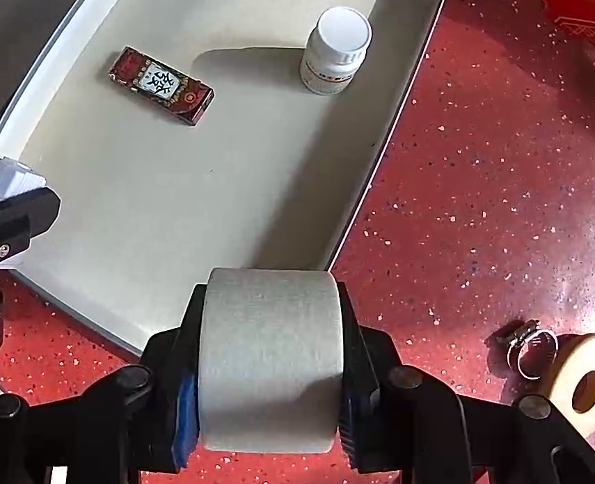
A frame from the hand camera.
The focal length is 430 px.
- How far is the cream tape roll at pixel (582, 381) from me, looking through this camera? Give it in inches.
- 10 in, roughly.
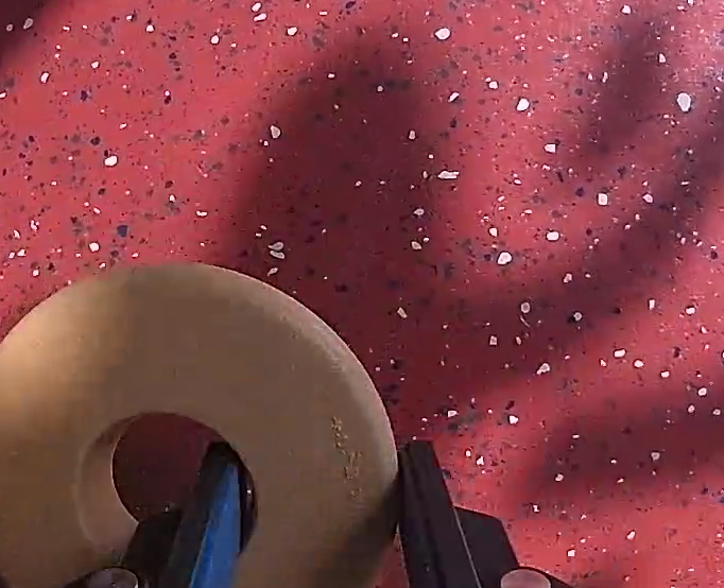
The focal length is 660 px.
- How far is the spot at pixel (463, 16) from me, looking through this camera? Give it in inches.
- 7 in, roughly.
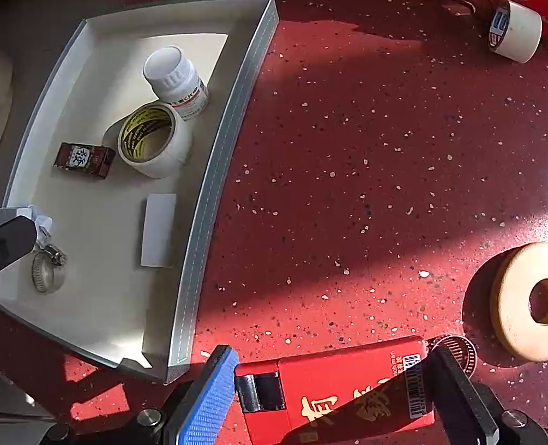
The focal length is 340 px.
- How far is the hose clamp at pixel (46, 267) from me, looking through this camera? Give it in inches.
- 10 in, roughly.
